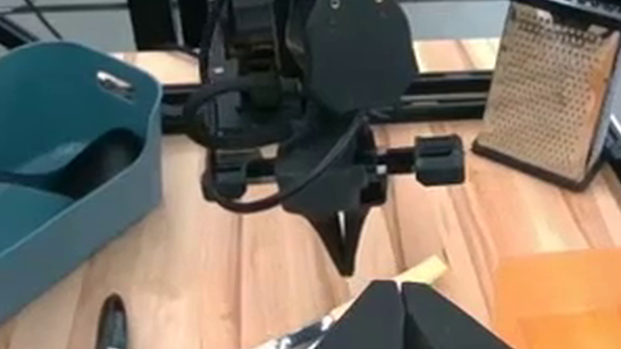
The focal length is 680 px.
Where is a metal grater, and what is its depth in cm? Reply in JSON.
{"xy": [569, 21], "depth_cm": 61.1}
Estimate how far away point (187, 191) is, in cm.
68.5
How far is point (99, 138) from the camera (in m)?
0.675
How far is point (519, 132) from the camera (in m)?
0.699
